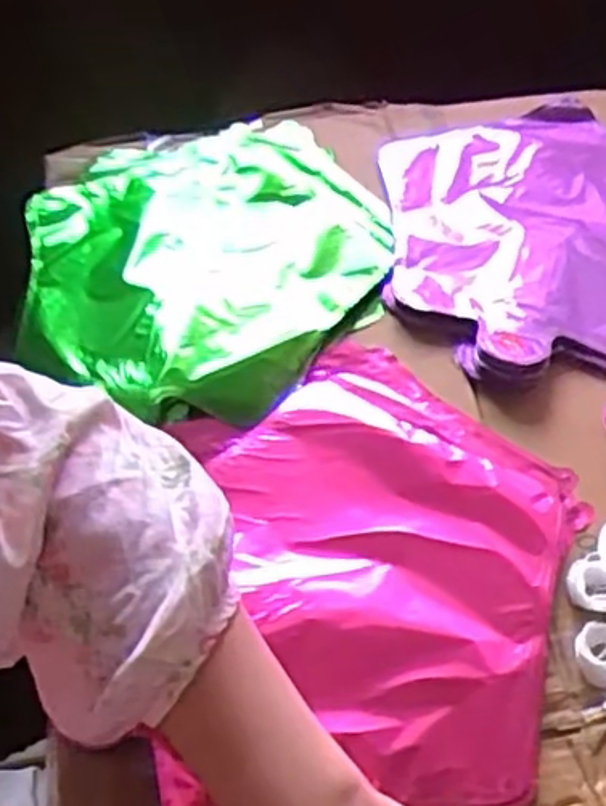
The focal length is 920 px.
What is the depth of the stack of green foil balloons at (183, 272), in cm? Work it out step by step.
Endpoints: (31, 265), (392, 265)
Real size ≈ 23.7 cm
Apparent size = 392 - 31 = 361 px
Distance = focal length · real size / apparent size = 920 · 23.7 / 361 = 60.4 cm
